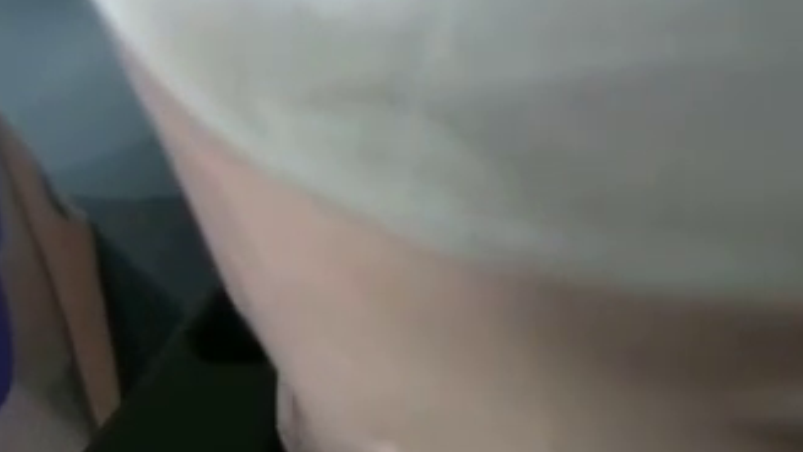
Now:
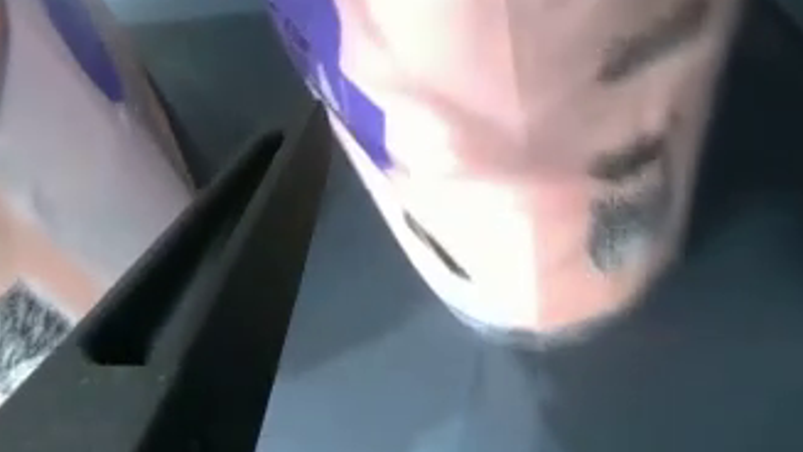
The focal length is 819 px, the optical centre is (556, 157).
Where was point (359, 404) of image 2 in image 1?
out of view
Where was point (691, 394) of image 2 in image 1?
out of view
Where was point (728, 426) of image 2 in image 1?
out of view
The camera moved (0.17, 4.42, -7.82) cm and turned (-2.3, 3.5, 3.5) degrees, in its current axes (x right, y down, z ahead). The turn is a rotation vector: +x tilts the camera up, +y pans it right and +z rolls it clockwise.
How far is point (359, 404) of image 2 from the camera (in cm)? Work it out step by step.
In image 1: out of view, so can't triangulate
Depth ~ 22.2 cm
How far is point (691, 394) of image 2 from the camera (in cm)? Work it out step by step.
In image 1: out of view, so can't triangulate
Depth ~ 22.7 cm
